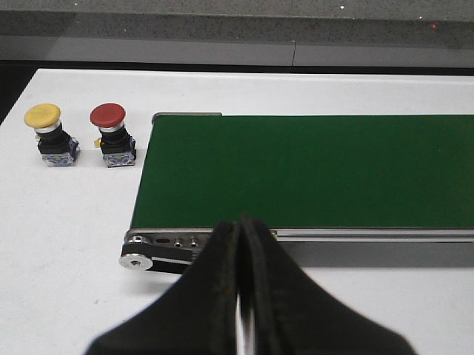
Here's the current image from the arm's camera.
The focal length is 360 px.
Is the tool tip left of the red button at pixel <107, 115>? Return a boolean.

False

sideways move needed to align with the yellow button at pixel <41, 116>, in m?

0.212 metres left.

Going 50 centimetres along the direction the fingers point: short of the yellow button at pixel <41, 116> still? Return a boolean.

False

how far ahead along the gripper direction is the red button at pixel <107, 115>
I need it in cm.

30.8 centimetres.

